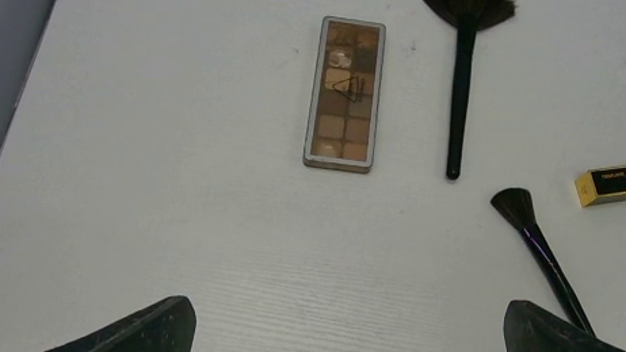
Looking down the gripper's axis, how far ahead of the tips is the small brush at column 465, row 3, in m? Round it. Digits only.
0.36
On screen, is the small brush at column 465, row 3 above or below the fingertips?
above
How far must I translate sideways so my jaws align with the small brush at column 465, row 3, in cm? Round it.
right: 9
